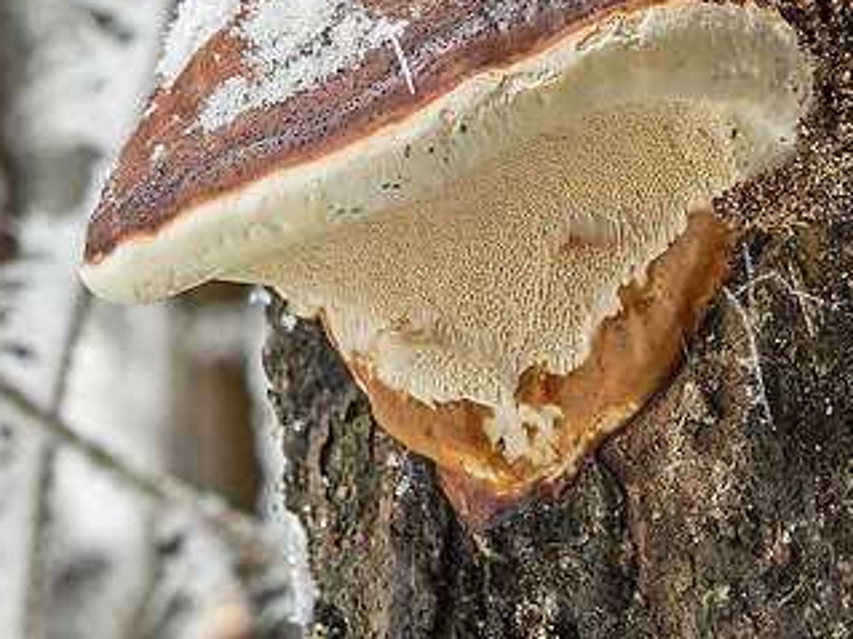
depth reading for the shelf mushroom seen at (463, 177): 0.347 m.
